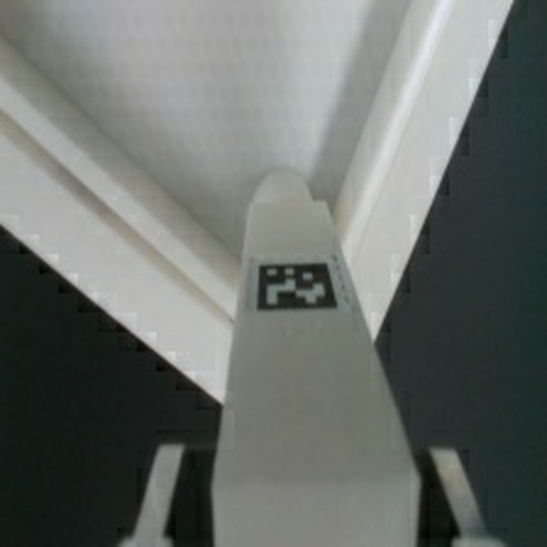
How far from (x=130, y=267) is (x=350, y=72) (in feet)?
0.36

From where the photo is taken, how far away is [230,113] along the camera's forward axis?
17.8cm

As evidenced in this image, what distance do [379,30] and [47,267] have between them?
17.0cm

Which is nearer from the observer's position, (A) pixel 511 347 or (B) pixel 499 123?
(B) pixel 499 123

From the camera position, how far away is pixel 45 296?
192 mm

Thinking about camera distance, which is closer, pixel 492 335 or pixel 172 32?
pixel 172 32

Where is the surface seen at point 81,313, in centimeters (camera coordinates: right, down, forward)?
(-9.8, 1.3, 19.5)

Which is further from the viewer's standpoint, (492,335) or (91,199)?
(492,335)

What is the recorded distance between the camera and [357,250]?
167 mm

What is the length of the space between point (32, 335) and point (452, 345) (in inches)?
8.72

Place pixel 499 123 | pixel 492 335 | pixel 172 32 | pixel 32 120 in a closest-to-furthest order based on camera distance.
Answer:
pixel 32 120
pixel 172 32
pixel 499 123
pixel 492 335

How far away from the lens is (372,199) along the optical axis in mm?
163

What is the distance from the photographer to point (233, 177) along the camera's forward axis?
18.4 centimetres

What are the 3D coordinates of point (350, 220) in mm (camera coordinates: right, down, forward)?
(31, -12, 166)

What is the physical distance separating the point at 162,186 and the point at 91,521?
120 mm

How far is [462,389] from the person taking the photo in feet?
0.72

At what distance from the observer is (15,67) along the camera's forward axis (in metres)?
0.16

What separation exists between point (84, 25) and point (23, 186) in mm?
46

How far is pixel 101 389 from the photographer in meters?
0.20

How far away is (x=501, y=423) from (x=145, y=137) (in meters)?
0.22

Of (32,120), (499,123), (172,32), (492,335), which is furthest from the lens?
(492,335)

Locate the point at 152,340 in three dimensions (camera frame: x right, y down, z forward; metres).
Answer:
(-0.055, 0.018, 0.170)

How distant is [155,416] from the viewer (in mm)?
209
